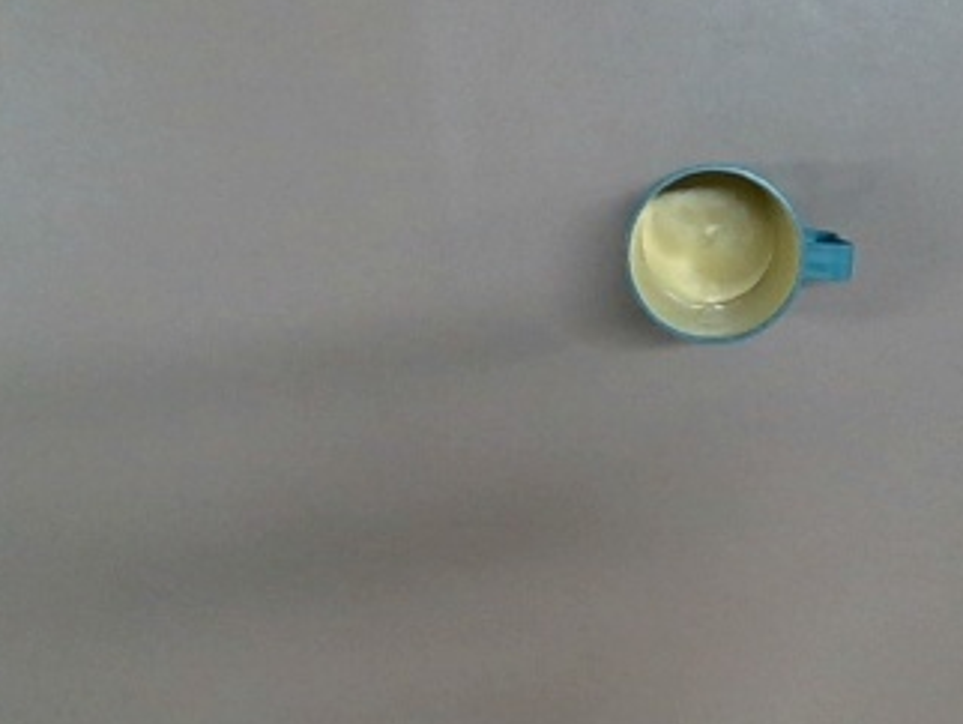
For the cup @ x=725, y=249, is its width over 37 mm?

yes

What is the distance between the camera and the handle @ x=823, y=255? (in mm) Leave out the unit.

594

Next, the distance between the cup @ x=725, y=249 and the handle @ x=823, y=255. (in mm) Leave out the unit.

52

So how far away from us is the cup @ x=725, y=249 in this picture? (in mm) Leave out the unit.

612

